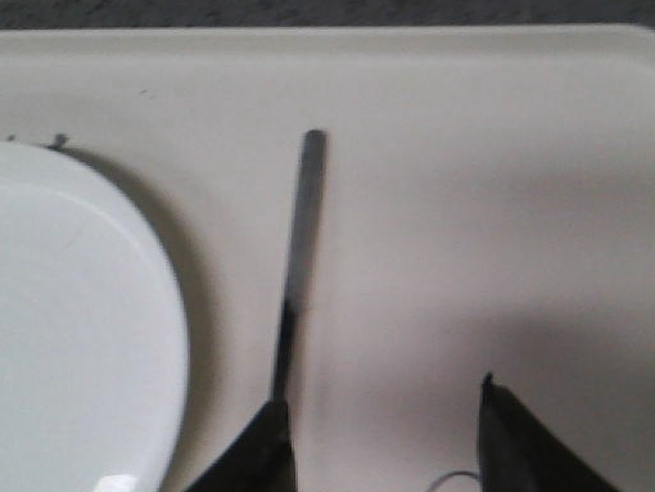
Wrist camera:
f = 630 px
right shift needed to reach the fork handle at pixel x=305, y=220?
no

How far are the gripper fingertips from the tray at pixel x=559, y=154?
That's about 15.3 cm.

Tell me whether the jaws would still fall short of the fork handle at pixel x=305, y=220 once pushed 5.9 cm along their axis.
yes

